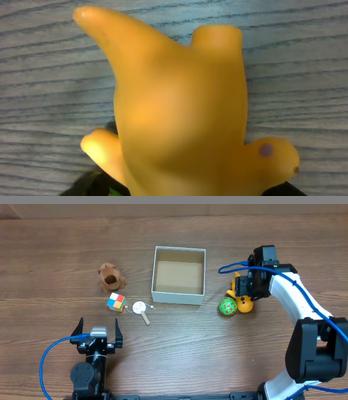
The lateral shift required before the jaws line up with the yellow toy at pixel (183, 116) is 0.001 meters right.
